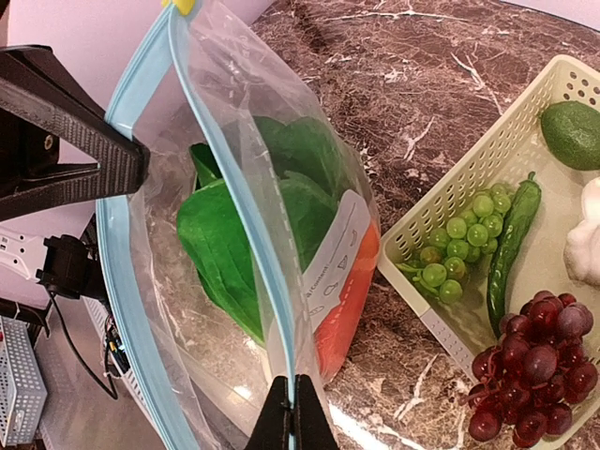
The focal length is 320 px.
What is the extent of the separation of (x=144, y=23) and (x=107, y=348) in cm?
60.2

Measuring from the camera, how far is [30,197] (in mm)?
91

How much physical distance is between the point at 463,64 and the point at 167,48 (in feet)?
1.34

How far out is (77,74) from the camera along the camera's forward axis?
0.46m

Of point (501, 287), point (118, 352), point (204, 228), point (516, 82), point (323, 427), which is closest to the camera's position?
point (323, 427)

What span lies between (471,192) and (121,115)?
28.5 centimetres

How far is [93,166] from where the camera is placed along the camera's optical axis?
0.10 m

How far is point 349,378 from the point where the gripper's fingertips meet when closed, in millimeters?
221

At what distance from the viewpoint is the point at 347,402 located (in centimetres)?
27.6

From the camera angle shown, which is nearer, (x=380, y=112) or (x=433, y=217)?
(x=433, y=217)

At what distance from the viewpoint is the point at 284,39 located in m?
0.54

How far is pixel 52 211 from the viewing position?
549 mm

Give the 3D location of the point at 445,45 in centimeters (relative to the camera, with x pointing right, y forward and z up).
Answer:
(22.1, 37.3, 25.7)

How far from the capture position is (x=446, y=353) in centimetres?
25.4

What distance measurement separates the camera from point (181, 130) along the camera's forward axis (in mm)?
568

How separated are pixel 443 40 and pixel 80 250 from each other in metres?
0.61

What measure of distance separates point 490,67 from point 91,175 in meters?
0.45

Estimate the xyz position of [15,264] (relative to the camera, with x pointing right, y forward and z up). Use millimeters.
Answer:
(-376, 324, -53)

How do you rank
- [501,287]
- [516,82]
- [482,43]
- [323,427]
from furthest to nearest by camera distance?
1. [482,43]
2. [516,82]
3. [501,287]
4. [323,427]

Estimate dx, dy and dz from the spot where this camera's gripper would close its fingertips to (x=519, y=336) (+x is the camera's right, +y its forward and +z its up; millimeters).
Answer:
(147, 69, -19)

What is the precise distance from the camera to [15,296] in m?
0.53

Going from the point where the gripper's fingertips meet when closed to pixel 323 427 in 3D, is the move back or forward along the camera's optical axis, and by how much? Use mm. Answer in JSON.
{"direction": "back", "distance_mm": 29}

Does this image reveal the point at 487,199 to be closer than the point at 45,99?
No

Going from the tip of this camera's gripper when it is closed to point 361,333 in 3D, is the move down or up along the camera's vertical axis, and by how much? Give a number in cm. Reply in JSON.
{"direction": "down", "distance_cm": 5.3}

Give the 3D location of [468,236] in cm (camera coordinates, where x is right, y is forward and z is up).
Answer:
(14.5, 23.7, -0.9)

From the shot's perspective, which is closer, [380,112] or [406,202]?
[406,202]

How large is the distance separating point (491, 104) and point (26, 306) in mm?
944
